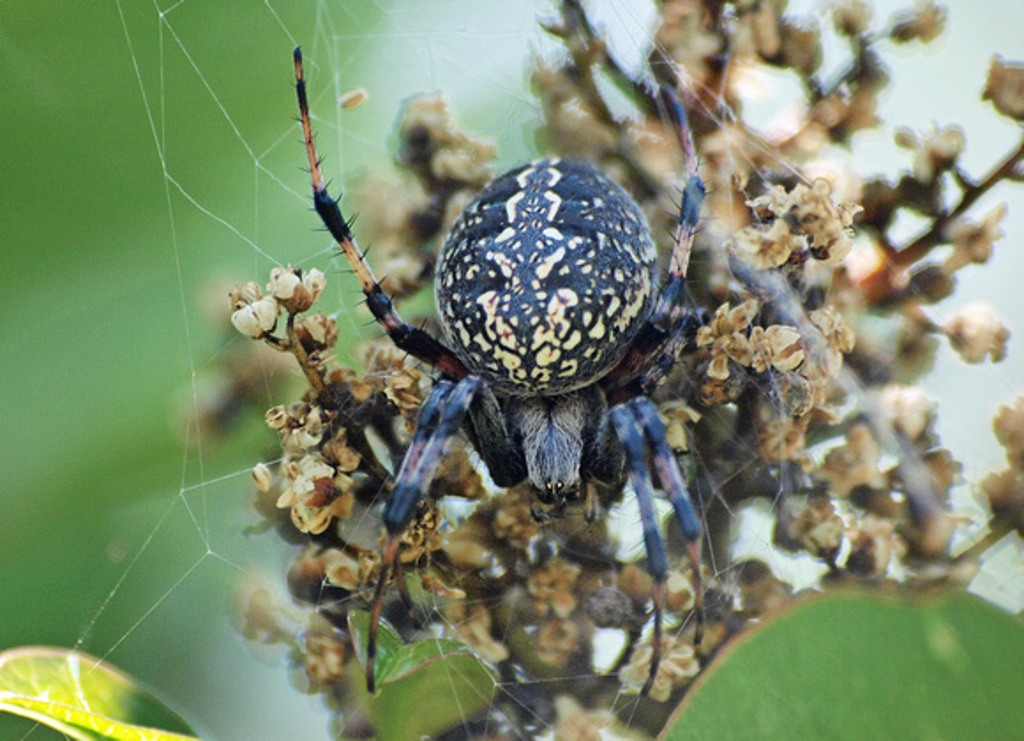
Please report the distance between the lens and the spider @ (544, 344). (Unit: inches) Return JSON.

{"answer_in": 3.1}

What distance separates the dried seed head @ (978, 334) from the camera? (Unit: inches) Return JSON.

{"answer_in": 2.8}

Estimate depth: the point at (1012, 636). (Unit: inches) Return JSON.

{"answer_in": 2.0}

